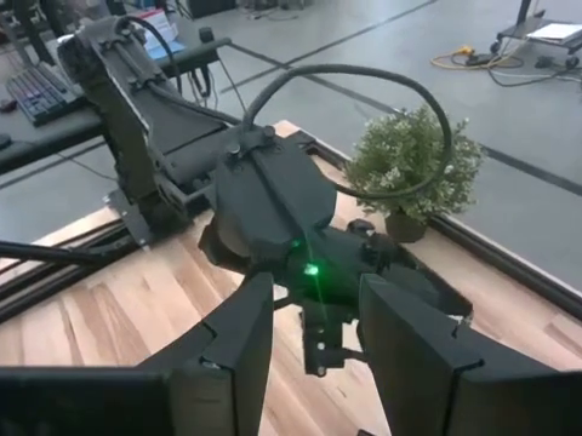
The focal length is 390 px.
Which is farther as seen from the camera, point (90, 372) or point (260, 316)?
point (260, 316)

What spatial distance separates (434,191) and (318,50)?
11.253ft

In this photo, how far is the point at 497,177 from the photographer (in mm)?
2056

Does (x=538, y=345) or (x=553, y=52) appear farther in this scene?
(x=553, y=52)

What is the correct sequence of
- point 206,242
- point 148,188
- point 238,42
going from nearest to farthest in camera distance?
point 206,242 < point 148,188 < point 238,42

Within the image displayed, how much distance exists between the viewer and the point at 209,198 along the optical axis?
0.909ft

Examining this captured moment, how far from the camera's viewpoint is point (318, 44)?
3.72 metres

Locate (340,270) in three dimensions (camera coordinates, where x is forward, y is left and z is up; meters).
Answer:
(0.280, -0.034, -0.037)

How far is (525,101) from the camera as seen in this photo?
254.0 centimetres

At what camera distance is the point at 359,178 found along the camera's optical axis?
0.59 meters

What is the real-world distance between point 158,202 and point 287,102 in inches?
95.10

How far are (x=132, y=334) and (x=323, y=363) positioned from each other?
0.41 m

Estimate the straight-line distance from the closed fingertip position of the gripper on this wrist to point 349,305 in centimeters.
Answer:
18.9

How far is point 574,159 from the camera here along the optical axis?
207.5 centimetres

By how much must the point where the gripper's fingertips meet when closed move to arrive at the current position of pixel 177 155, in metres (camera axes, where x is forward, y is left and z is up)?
(0.187, 0.093, 0.066)

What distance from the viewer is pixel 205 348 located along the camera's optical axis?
0.06 metres

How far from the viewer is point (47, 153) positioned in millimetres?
1022

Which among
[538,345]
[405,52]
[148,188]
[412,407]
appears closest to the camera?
[412,407]

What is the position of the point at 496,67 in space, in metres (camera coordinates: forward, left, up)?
(2.912, -1.501, 1.104)

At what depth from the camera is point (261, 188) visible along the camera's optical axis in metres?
0.23

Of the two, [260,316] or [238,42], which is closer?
[260,316]

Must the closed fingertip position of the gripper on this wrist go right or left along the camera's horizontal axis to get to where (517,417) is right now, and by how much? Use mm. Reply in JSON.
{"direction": "right", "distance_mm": 19}

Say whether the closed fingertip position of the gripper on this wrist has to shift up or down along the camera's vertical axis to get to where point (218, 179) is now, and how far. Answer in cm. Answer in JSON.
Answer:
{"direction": "up", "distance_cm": 4.1}

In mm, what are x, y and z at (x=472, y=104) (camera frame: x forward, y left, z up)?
(2598, -1181, 739)

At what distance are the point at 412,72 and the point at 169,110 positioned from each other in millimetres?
3082

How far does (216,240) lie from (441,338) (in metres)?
0.24

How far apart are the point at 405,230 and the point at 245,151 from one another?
1.563 feet
